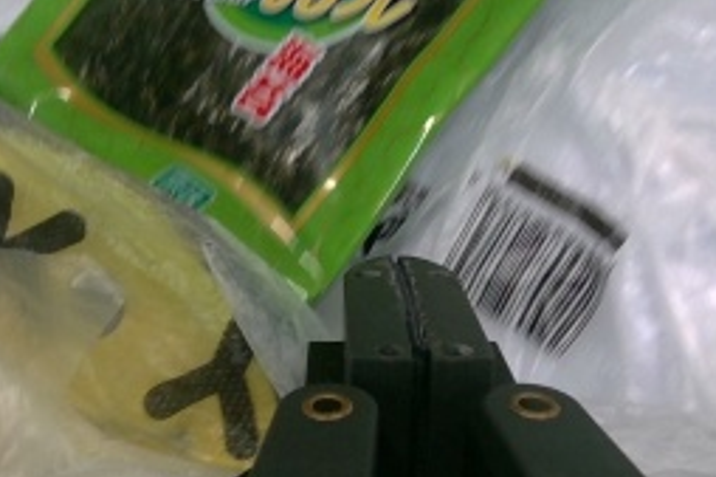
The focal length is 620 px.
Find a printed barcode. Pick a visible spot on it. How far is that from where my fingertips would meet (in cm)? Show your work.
Where the fingertips would meet: pixel (408, 326), depth ≈ 11.2 cm
Printed barcode: pixel (528, 261), depth ≈ 11.7 cm
Ahead = object depth − fingertip depth = 11.7 − 11.2 = 0.5 cm
Right of the fingertips ≈ 2.3 cm
Down from the fingertips ≈ -1.2 cm
Distance = √(ahead² + right² + down²) = √(0.5² + 2.3² + (-1.2)²) = 2.6 cm
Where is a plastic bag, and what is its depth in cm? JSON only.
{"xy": [694, 232], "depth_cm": 11.0}
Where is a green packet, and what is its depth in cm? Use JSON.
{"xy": [257, 74], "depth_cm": 13.0}
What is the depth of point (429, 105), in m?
0.115
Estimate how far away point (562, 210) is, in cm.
11.8
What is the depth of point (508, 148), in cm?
12.6
